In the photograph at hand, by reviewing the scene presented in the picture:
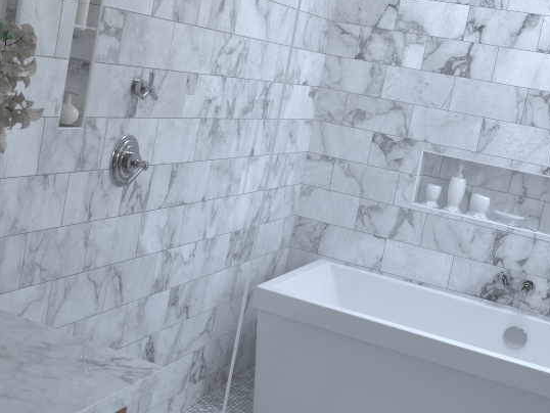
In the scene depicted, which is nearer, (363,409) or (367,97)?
(363,409)

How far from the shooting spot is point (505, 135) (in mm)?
6028

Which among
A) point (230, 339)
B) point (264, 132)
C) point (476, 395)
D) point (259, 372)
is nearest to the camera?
point (476, 395)

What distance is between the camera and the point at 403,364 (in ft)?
16.2

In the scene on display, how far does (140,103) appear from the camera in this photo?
17.5 feet

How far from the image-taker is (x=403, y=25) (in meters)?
6.49

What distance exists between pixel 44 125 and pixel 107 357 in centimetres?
329

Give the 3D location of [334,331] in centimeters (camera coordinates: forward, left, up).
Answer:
(508, -32, -69)

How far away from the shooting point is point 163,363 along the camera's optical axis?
16.7 feet

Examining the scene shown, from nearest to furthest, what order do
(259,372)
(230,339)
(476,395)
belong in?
(476,395) → (259,372) → (230,339)

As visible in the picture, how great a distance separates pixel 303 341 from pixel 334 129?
1782 millimetres

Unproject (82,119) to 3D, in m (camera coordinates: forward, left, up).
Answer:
(5.16, 1.11, 0.50)

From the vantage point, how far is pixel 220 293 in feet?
18.0

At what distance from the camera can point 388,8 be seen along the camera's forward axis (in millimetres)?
6567

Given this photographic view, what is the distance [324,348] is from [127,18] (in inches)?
90.1

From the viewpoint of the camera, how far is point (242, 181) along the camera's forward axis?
5732mm

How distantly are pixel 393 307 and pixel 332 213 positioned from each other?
776 millimetres

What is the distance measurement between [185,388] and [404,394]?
124 centimetres

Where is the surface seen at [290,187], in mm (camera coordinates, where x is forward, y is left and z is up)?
(6166, -104, 129)

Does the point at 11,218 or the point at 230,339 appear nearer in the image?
the point at 11,218

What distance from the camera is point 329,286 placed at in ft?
19.3

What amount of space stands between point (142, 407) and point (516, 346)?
7.26 ft

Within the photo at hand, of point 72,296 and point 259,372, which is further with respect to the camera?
point 259,372
